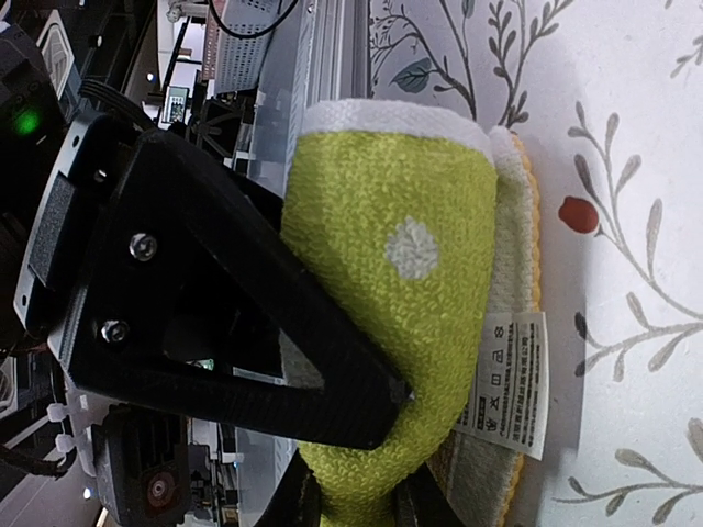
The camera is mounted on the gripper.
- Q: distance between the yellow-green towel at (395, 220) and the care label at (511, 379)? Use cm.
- approx 4.5 centimeters
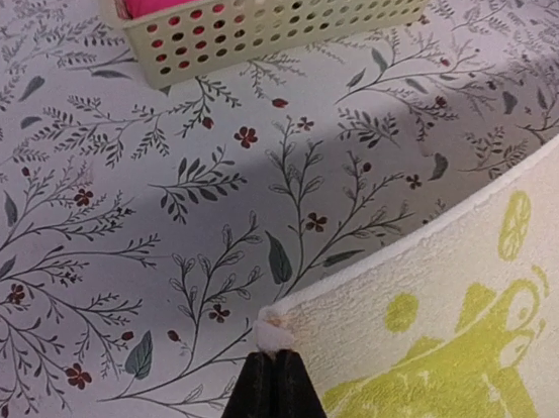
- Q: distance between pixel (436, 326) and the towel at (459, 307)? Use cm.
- approx 1.5 centimeters
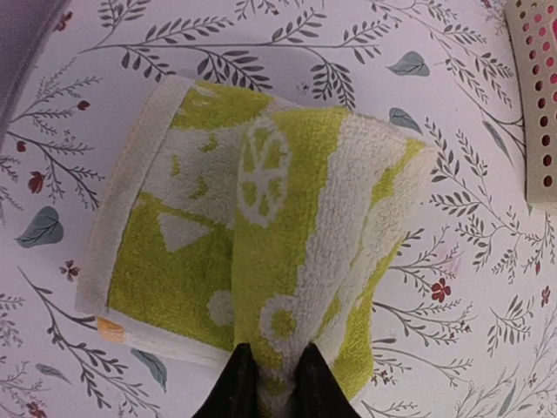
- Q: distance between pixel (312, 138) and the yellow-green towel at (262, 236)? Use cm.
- approx 3.2 centimeters
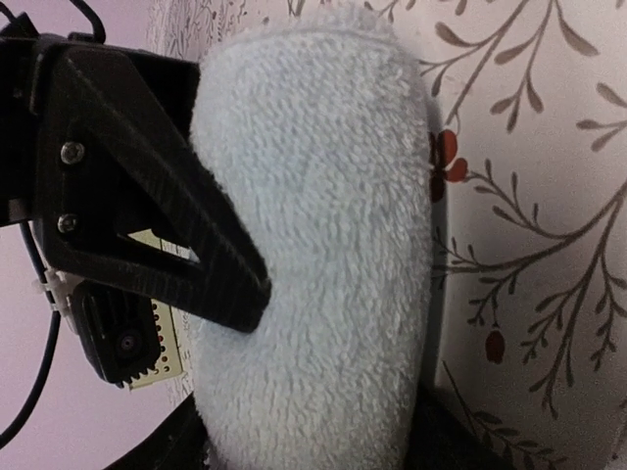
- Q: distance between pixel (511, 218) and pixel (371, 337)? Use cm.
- approx 4.2 centimeters
